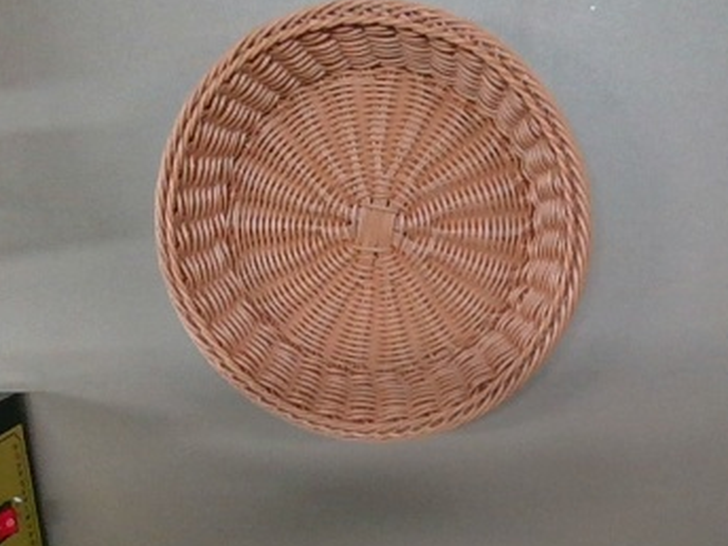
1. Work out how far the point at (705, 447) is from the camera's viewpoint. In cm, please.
60.2 centimeters
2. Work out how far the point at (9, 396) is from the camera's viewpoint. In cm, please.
64.9 centimeters
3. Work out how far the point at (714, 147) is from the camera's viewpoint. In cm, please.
57.7 centimeters
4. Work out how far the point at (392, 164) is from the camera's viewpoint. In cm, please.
59.4 centimeters
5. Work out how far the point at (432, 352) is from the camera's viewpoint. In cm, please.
60.6 centimeters
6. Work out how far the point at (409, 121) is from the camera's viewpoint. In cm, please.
58.8 centimeters
